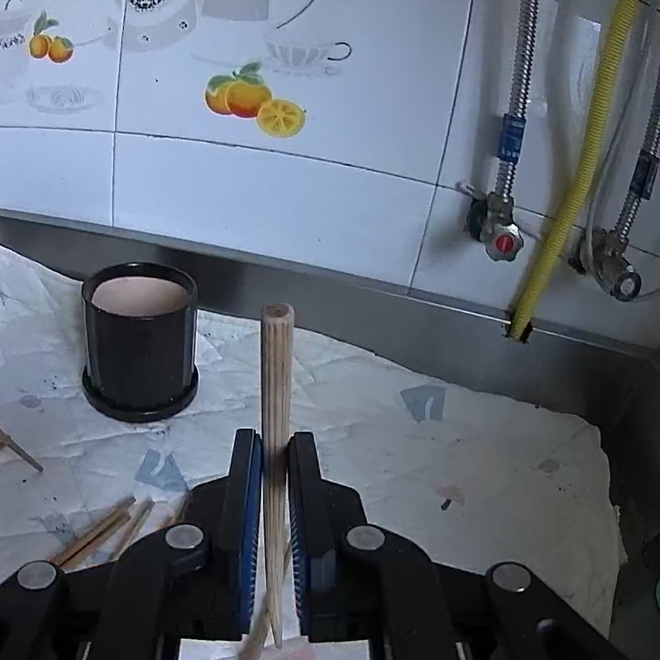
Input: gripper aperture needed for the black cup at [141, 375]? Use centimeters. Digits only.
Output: 9.6
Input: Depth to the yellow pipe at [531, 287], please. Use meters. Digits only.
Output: 0.425
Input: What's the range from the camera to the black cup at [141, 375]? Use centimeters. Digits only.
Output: 39.6
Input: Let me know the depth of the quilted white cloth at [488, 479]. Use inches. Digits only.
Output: 15.2
